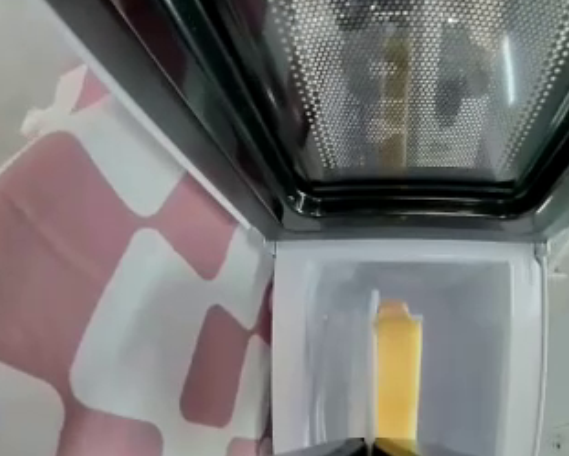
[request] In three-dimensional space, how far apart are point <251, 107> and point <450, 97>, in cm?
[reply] Roughly 9.2 centimeters.
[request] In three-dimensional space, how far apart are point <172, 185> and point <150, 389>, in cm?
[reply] Roughly 11.3 centimeters.
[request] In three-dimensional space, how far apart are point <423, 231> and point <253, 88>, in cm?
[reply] Roughly 14.5 centimeters.
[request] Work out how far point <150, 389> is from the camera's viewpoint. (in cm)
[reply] 13.4 centimeters, roughly.
